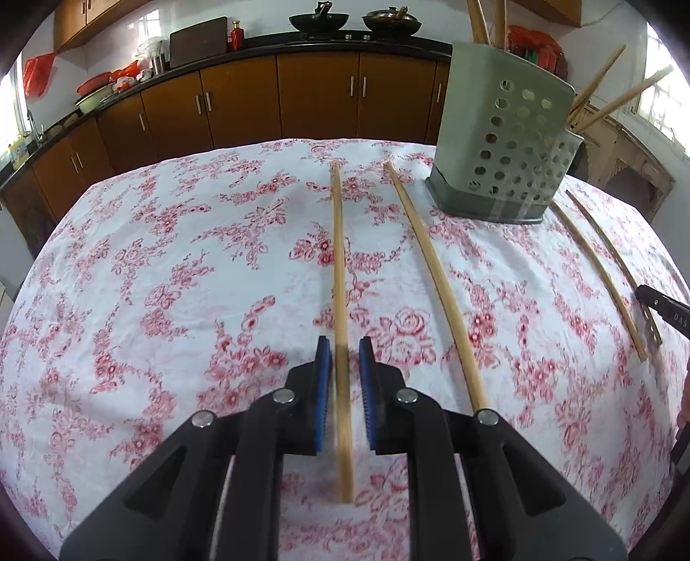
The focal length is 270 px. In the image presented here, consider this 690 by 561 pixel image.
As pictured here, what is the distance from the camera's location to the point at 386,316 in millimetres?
143

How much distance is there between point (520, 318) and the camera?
14.2 cm

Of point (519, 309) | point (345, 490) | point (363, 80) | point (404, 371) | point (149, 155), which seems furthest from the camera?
point (149, 155)

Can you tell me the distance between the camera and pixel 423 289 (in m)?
0.155

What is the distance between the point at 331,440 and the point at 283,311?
7.2 cm

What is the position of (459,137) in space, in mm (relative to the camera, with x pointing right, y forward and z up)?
(87, 165, 108)

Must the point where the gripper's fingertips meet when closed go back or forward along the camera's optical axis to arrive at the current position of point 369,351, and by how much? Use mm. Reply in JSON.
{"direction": "back", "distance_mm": 22}

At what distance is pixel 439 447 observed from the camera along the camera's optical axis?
0.056m

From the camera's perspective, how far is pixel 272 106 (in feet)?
3.406

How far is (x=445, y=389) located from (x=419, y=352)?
24mm

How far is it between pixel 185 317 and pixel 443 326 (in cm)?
14.9

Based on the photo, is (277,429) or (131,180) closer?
(277,429)

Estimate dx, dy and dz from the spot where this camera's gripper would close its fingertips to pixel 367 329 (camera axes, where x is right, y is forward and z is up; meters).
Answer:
(0.012, 0.007, 0.009)

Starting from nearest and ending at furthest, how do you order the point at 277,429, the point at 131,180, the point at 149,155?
the point at 277,429 → the point at 131,180 → the point at 149,155

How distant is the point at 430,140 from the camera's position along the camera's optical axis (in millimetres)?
1243

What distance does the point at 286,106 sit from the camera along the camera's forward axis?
1.049m

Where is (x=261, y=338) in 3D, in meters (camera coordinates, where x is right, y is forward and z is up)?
(-0.043, 0.131, -0.030)

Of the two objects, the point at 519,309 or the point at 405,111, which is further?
the point at 405,111

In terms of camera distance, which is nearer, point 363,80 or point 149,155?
point 363,80

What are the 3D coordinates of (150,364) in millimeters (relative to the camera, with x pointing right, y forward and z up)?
(-109, 115, -47)

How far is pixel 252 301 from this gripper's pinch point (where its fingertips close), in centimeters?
5.9

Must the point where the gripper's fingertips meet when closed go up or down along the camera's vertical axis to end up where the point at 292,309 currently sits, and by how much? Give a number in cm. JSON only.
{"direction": "up", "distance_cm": 2.0}

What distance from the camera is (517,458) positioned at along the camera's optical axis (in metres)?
0.049

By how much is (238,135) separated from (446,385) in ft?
4.664

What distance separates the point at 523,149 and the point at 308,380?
0.208 meters

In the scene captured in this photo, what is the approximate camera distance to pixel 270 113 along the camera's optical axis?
1.066m

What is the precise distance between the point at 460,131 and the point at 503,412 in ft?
0.616
